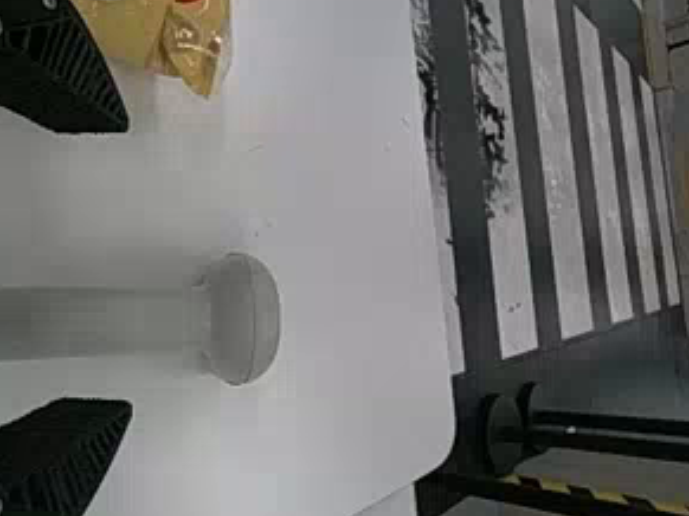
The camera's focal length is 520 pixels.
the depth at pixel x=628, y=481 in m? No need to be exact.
about 2.0 m
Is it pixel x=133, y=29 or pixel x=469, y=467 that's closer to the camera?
pixel x=133, y=29
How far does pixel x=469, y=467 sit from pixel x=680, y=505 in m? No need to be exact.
about 0.7 m
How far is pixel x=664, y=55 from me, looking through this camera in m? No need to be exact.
about 5.5 m
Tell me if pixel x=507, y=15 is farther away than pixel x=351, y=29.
yes
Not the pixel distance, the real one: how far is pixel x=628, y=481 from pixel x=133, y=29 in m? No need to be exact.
about 2.3 m
